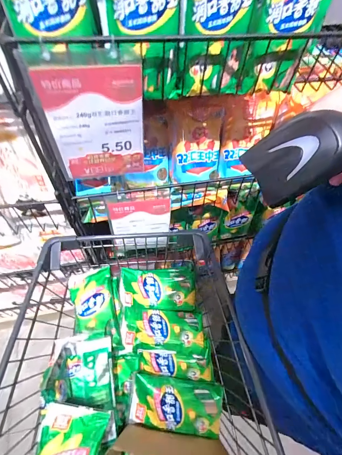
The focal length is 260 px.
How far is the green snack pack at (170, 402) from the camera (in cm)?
55.0
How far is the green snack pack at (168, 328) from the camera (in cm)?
60.6
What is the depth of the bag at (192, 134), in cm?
55.6
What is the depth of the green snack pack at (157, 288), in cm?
66.2
